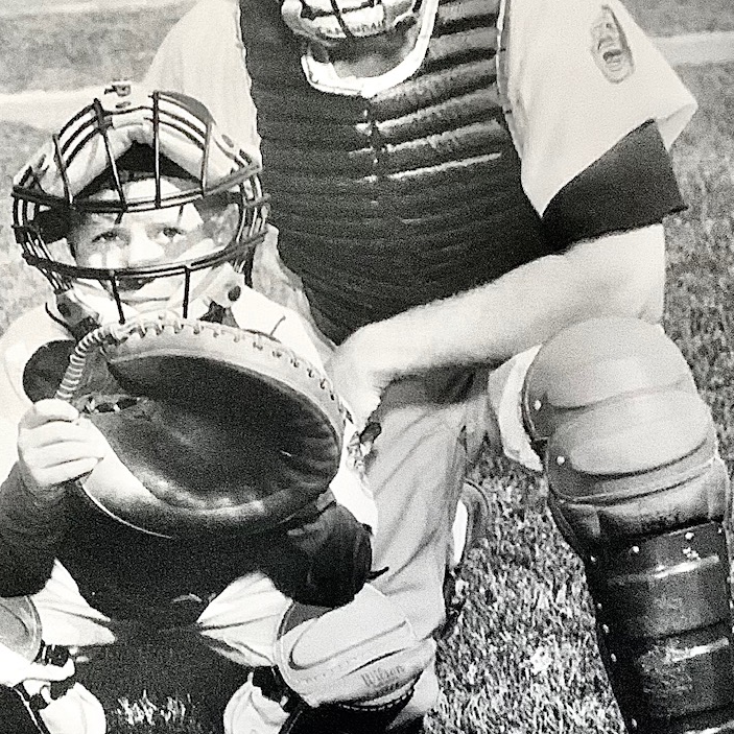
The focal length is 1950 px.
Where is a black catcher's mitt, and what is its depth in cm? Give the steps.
Position in the image: (204, 425)
Opposite edges: (58, 391), (337, 463)
Apparent size = sqrt((337 - 58)^2 + (463 - 391)^2) = 288 px
Real size: about 30.6 cm
Distance from the camera = focal length * real size / apparent size = 1950 * 30.6 / 288 = 207.2 cm
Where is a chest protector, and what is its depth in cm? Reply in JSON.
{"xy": [393, 163], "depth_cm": 216.5}
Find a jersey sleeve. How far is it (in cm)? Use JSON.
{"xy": [583, 81], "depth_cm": 211.0}
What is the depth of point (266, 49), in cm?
218.3
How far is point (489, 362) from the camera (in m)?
2.259
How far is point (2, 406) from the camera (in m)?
2.153
